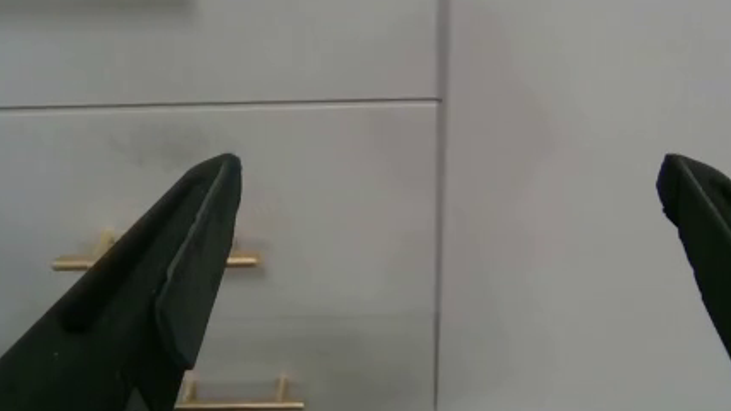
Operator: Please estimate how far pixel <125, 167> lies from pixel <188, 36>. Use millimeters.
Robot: 124 millimeters
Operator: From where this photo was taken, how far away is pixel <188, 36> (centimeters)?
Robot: 33.1 centimeters
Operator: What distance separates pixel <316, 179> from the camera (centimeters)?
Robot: 41.6 centimeters
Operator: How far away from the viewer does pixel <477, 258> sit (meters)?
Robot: 0.491 meters
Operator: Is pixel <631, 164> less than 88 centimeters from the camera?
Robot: yes
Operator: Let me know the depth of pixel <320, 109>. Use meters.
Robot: 0.369 meters
